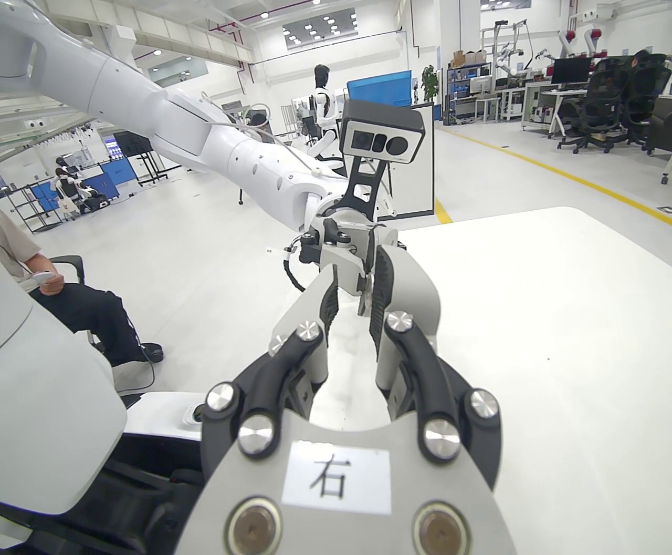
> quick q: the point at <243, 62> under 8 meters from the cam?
Yep
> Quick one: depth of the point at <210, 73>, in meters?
5.564
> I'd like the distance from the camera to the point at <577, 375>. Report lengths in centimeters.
23.3
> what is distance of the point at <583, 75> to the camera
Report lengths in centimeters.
306.0
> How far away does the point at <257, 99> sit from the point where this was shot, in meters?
5.890
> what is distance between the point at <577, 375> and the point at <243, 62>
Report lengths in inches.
301.2
